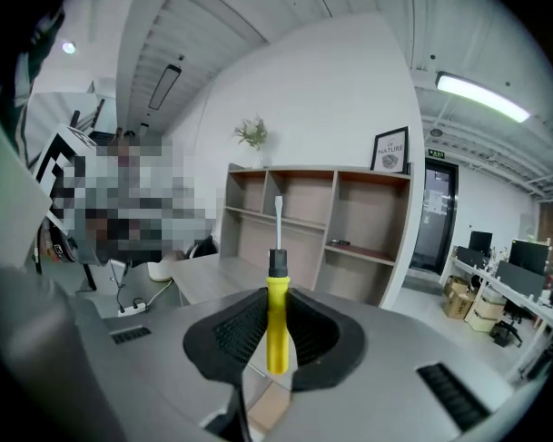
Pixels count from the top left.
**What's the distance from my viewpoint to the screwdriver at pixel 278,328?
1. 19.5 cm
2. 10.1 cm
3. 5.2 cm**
2

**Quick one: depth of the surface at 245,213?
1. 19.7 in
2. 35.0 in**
2

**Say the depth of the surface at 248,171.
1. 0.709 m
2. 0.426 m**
1

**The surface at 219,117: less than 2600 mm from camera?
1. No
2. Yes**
2

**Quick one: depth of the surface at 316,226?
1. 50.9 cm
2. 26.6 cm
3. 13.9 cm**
1

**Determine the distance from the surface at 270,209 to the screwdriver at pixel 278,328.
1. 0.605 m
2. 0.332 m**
1

